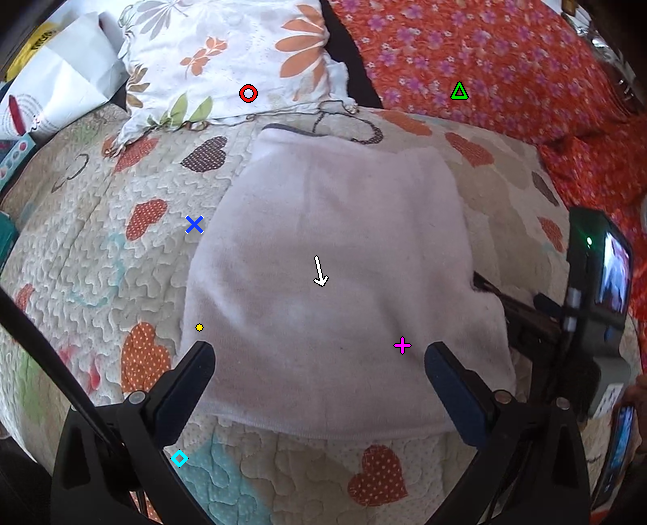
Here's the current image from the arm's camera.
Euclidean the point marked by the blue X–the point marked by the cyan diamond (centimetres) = 21.1
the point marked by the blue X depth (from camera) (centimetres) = 22.6
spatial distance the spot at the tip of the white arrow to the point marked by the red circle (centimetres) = 33.5
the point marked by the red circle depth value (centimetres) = 29.8
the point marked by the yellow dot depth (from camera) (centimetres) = 13.6
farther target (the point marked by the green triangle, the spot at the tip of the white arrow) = point marked by the green triangle
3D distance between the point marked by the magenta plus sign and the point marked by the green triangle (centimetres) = 49.5
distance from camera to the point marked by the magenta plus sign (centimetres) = 13.7
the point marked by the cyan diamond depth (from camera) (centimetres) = 11.4
